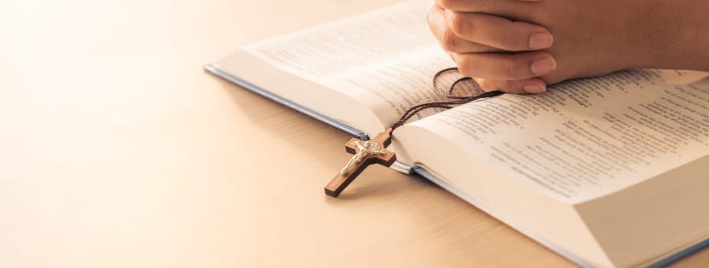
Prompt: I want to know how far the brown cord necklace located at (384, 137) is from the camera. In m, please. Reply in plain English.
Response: It's about 0.867 metres away.

